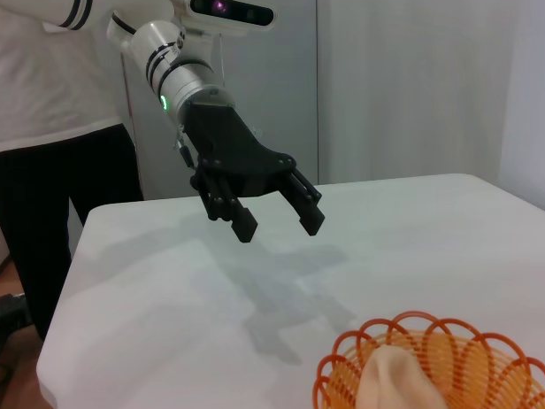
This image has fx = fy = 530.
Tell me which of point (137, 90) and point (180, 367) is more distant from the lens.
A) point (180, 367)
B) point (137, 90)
B)
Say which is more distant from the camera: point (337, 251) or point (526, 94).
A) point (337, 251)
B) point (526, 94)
B)
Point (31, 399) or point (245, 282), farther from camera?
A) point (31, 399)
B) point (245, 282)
A)
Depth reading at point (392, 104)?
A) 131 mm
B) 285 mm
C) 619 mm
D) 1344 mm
D)
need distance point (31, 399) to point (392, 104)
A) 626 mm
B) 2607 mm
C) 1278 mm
C)
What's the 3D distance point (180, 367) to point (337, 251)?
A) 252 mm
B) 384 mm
A)
